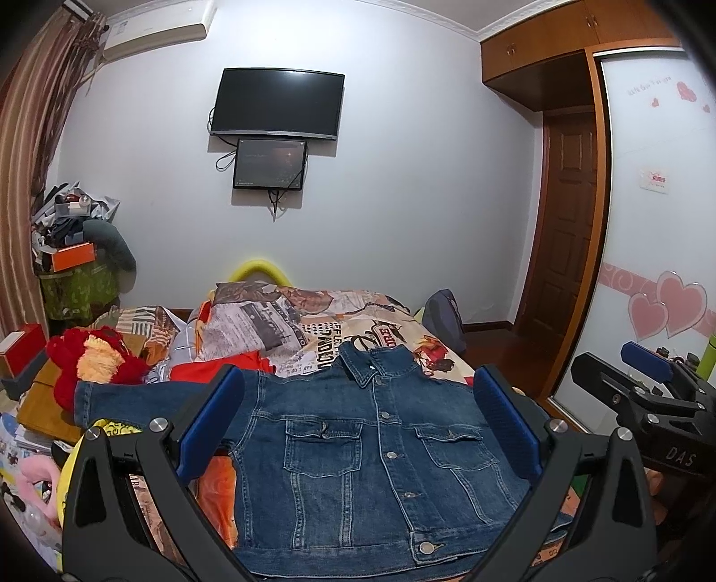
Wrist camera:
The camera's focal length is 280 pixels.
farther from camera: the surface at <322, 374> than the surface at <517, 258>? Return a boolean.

false

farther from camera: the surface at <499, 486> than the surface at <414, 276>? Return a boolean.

false

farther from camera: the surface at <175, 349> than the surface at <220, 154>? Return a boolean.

false

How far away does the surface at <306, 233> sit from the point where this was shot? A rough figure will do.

About 5 ft.

